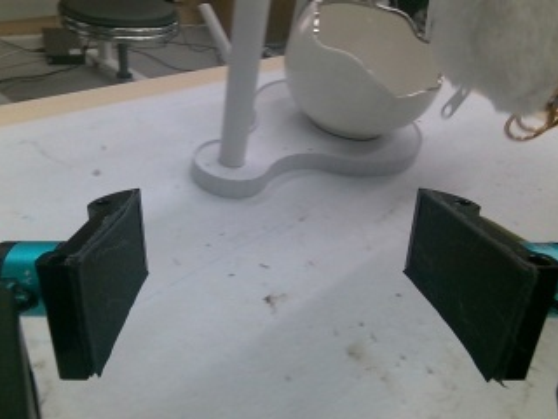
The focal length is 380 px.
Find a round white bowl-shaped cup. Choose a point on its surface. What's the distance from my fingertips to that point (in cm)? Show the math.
Where the fingertips would meet: at (276, 234), depth: about 11.4 cm
Round white bowl-shaped cup: at (363, 77), depth: about 27.4 cm
Forward = object depth - fingertip depth = 27.4 - 11.4 = 16.0 cm
Right of the fingertips: about 7.7 cm
Down from the fingertips: about -10.3 cm
Total distance = sqrt(forward^2 + right^2 + down^2) = sqrt(16.0^2 + 7.7^2 + (-10.3)^2) = 20.5 cm
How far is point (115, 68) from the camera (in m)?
1.799
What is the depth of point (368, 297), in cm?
22.0
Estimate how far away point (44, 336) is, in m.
0.175
